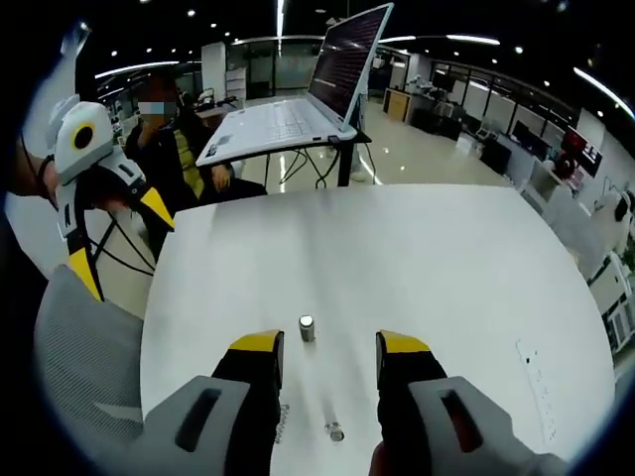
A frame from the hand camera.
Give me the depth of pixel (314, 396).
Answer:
around 18.7 cm
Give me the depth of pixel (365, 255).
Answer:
around 33.1 cm
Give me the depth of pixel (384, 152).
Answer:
around 266.4 cm
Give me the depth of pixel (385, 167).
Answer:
around 233.1 cm
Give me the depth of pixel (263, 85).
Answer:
around 440.9 cm
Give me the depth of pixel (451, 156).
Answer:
around 298.0 cm
